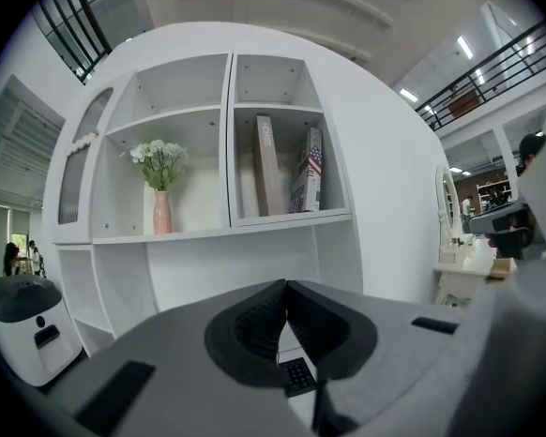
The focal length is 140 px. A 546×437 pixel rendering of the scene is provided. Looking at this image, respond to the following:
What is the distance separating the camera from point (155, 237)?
0.253 metres

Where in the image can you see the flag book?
(307, 170)

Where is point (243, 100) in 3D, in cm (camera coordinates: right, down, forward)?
(-14.8, -55.1, 54.2)

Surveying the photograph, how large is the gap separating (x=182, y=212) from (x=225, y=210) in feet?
1.003

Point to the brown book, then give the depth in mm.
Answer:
[265, 163], 316 mm

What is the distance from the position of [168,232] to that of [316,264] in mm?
525

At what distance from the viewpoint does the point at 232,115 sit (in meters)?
0.296

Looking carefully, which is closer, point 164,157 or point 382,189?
point 164,157

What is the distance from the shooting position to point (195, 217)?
480 mm

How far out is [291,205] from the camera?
1.615ft

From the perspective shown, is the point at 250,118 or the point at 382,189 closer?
the point at 250,118

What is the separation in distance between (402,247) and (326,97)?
0.962 meters

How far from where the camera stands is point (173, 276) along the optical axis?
46.6cm

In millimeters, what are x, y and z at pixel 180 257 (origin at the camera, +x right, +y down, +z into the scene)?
(-346, 147, 476)

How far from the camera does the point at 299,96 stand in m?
0.453

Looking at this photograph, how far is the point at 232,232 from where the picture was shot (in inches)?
10.85

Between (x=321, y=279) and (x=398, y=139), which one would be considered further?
(x=398, y=139)

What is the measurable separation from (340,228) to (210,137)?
0.484 metres

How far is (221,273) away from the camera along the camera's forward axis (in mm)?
491
